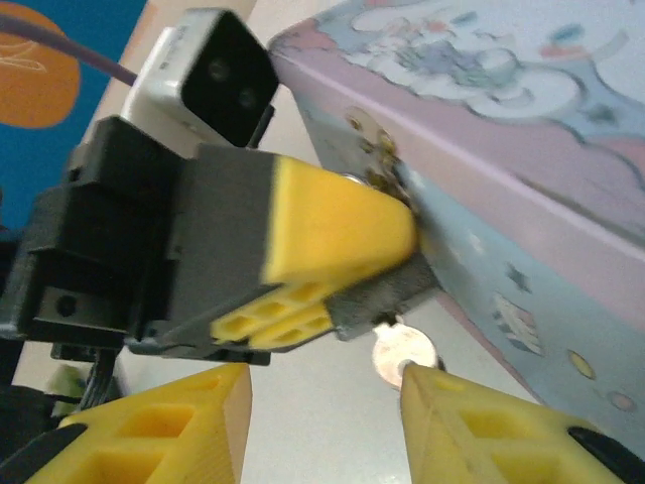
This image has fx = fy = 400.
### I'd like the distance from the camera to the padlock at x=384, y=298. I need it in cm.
About 10.7 cm

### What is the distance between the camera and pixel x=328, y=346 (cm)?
About 26.0 cm

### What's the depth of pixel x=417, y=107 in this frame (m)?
About 0.092 m

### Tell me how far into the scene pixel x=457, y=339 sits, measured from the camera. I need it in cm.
About 19.8 cm

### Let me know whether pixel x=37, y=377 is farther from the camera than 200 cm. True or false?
False

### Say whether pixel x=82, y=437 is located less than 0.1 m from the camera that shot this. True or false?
True

